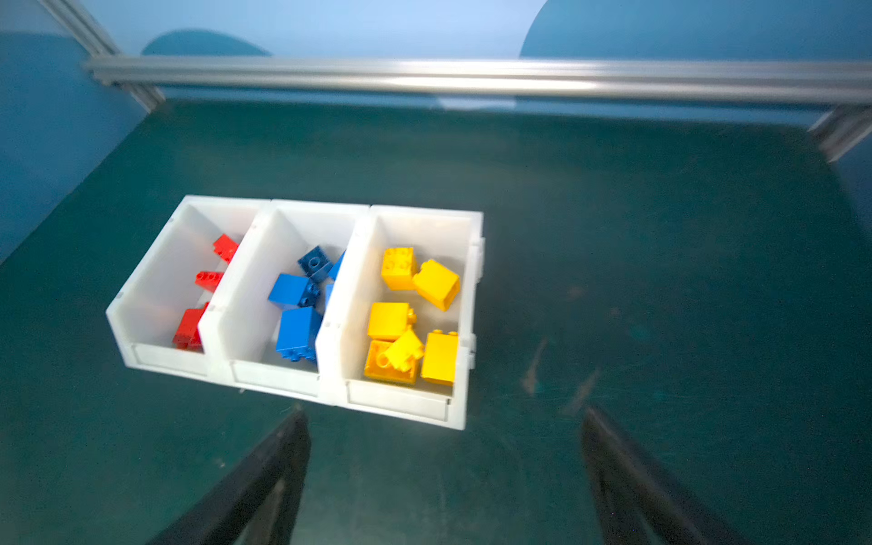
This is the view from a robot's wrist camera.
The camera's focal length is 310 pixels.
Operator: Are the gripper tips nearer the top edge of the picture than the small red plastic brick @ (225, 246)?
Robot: No.
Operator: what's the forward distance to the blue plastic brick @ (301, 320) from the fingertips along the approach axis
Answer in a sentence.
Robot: To be level with the blue plastic brick @ (301, 320), the gripper must still advance 19.0 cm.
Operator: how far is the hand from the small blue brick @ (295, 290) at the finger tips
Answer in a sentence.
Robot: From the fingertips, the distance to the small blue brick @ (295, 290) comes to 29.9 cm.
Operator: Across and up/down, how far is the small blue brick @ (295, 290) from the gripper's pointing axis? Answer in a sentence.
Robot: To center the small blue brick @ (295, 290) on the tool axis, the gripper moves 15.7 cm to the left and 10.0 cm down.
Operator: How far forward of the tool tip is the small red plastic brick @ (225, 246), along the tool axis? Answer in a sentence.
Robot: To be level with the small red plastic brick @ (225, 246), the gripper must still advance 30.0 cm.
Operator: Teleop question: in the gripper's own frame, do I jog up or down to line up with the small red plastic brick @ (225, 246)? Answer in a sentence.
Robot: To aim directly at the small red plastic brick @ (225, 246), the end effector must shift, in its own frame, down.
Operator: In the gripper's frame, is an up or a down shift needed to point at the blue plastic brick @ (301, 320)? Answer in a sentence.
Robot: In the tool frame, the vertical direction toward the blue plastic brick @ (301, 320) is down.
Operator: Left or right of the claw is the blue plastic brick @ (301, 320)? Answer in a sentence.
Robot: In this image, the blue plastic brick @ (301, 320) sits on the gripper's left.
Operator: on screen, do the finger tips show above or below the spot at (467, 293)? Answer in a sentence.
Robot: The finger tips appear below the spot at (467, 293) in the picture.
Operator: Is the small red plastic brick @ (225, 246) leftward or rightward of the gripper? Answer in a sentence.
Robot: The lateral correction needed for the small red plastic brick @ (225, 246) is to the left.
